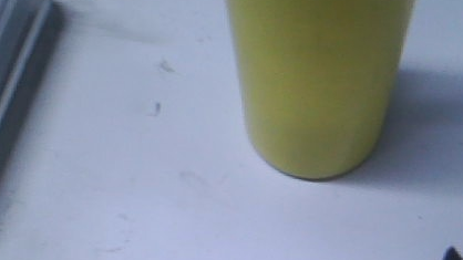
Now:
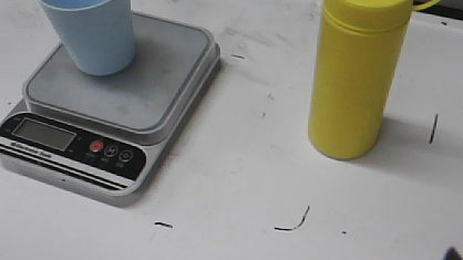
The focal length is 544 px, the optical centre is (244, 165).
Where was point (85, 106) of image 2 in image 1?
out of view
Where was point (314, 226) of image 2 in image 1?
out of view
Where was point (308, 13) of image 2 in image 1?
out of view
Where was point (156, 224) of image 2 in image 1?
out of view
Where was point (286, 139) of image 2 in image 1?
[209, 154]
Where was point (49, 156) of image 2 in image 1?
out of view
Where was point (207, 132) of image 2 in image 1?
[50, 167]
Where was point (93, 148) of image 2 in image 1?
out of view
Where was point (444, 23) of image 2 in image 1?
out of view
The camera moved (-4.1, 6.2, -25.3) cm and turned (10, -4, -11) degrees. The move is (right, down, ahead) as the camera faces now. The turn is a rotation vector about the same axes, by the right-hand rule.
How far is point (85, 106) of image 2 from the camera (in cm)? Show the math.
Same point in image 1: out of view, so can't triangulate
Depth ≈ 48.5 cm
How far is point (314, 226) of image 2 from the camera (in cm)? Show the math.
Same point in image 1: out of view, so can't triangulate
Depth ≈ 45.2 cm
